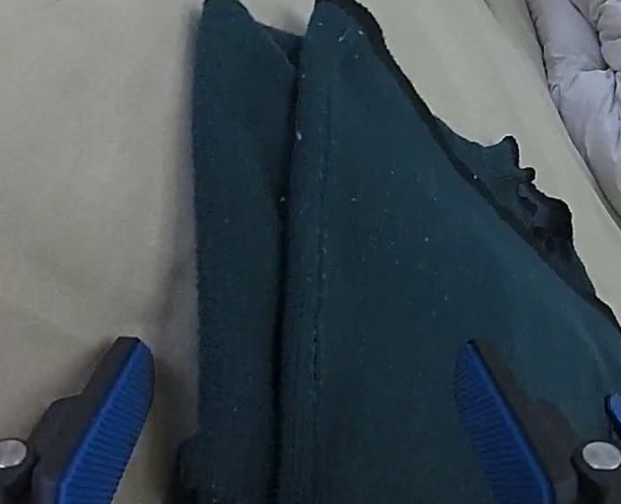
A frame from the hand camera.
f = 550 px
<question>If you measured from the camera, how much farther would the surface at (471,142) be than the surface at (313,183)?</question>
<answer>Approximately 141 millimeters</answer>
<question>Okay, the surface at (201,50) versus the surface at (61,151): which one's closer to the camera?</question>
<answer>The surface at (61,151)</answer>
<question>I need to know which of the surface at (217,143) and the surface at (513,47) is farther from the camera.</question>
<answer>The surface at (513,47)</answer>
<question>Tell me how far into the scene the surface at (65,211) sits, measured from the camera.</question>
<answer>Approximately 108 millimeters</answer>
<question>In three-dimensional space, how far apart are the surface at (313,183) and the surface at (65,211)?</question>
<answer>Approximately 70 millimeters</answer>
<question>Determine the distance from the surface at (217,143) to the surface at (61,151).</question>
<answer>Approximately 42 millimeters</answer>
